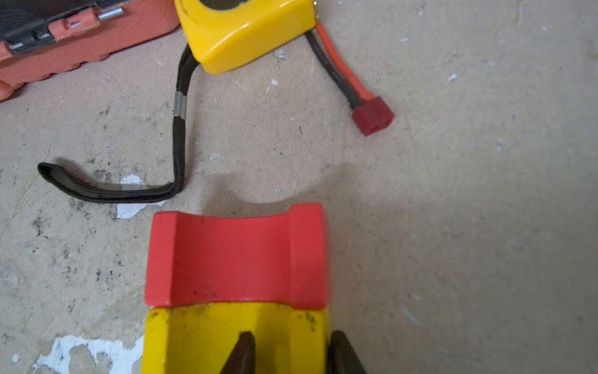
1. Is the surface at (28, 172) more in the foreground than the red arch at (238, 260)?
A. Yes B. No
B
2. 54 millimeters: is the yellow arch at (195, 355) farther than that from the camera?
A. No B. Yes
B
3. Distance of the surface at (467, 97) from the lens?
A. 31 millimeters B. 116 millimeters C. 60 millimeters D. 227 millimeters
B
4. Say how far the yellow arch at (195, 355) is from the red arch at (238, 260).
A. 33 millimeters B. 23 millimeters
A
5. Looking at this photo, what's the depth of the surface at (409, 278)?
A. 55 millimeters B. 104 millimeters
B
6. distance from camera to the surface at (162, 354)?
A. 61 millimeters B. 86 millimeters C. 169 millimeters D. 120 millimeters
B
